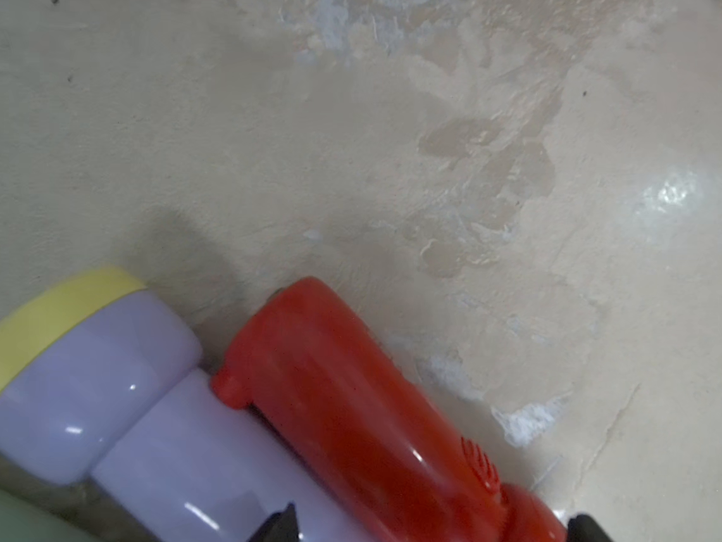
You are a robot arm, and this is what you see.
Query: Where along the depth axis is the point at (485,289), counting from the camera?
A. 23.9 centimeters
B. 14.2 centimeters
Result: B
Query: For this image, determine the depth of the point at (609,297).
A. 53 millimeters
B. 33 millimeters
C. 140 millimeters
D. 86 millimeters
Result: C
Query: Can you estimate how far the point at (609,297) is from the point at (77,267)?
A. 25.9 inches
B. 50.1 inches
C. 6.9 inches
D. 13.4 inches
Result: C
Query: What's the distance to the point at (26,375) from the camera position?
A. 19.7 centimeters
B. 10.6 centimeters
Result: B
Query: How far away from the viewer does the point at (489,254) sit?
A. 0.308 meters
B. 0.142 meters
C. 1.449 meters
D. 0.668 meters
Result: B
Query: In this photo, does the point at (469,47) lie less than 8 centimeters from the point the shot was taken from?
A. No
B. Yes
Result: A
